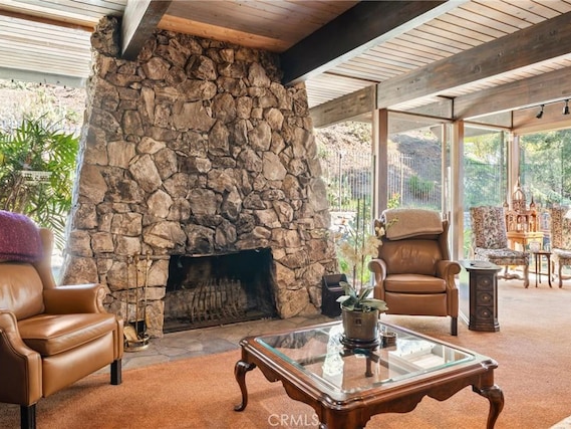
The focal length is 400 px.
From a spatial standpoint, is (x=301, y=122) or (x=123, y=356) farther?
(x=301, y=122)

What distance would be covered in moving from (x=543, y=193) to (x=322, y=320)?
459 centimetres

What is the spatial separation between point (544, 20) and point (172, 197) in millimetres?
3494

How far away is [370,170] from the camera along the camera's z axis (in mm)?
5104

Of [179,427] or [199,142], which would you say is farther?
[199,142]

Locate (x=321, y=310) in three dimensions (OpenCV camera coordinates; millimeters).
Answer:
(377, 1003, 4188)

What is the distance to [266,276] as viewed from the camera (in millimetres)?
4225

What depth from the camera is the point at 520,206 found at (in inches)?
236

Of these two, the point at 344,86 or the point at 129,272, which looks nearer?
the point at 129,272

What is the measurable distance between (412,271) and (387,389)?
2.41m

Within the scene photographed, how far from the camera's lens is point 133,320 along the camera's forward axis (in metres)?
3.43

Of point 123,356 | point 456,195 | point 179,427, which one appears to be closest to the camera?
point 179,427

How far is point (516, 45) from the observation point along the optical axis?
3.57 metres

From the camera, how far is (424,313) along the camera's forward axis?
3415 mm

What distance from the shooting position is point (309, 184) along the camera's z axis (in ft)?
14.1

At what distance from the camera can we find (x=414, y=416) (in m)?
2.10

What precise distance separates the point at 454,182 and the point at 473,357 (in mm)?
4197

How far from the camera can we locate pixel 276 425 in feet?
6.65

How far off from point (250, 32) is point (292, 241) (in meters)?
2.02

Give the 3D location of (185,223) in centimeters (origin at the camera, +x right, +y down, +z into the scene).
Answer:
(-91, 8, 366)

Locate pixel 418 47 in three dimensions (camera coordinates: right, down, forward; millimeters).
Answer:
(1295, -1616, 3895)

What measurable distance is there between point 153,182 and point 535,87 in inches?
178

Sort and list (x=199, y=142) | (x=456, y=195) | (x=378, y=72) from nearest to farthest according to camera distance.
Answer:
1. (x=199, y=142)
2. (x=378, y=72)
3. (x=456, y=195)
